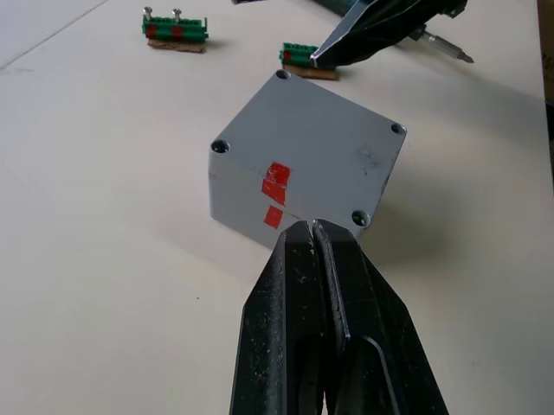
Q: Under 3 inches from the camera, the lid at pixel (321,152)?
A: nope
Q: Using depth, how far is point (331,170) from the lid at pixel (321,152) (inches)?
A: 0.4
Q: What's the distance to point (218,271) from the camera position (inches)?
A: 7.1
Q: Looking at this photo, what's the depth of point (393,131) (inches)?
A: 6.8
Q: Based on this photo, what's the distance between point (311,203) and point (393,131) (inches)?
A: 2.5
Q: For this image, determine the depth of point (181,252). Answer in inches.
A: 7.1
Q: depth from camera for point (311,203)
Answer in inches.
A: 5.7
Q: I'm trying to figure out if point (331,170) or point (429,73) is closer to the camera. Which?
A: point (331,170)
